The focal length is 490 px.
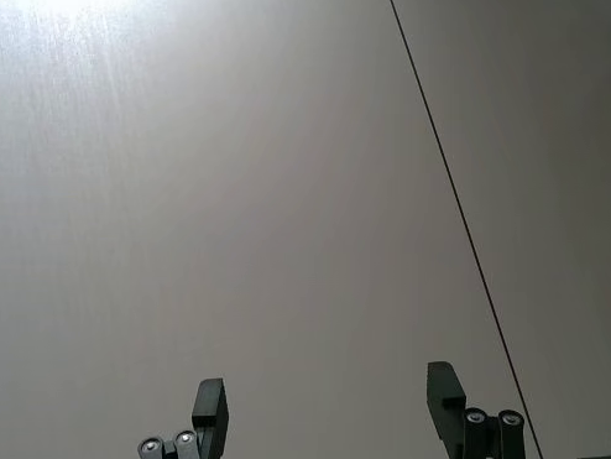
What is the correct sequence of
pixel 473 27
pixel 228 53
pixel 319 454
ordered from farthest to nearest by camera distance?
pixel 473 27, pixel 228 53, pixel 319 454

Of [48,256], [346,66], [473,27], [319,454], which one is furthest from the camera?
[473,27]

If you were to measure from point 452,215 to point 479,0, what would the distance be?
1.168 feet

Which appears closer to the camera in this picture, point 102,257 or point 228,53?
point 102,257

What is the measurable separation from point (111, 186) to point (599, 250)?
656mm

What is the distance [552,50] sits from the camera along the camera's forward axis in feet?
2.511

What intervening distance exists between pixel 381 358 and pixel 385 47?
1.281 feet

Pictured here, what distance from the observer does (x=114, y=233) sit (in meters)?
0.447

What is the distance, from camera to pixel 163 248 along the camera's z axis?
461 mm

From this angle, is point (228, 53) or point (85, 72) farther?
point (228, 53)

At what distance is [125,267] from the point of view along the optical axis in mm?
444

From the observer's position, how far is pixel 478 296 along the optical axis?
59.5cm

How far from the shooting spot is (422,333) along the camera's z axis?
550 millimetres

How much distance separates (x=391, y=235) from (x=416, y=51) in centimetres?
26.2

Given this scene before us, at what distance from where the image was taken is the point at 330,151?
1.825ft

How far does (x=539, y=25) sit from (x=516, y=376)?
1.802ft

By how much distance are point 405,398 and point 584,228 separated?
38.9cm

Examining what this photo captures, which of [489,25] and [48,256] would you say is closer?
[48,256]

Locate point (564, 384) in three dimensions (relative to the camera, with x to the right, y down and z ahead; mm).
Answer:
(327, 195, 610)

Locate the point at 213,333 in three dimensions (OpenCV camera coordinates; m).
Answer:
(-0.087, 0.098, 0.460)

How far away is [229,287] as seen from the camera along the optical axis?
1.562 ft

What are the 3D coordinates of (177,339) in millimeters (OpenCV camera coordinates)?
(-117, 100, 445)

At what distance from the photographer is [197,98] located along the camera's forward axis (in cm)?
50.6
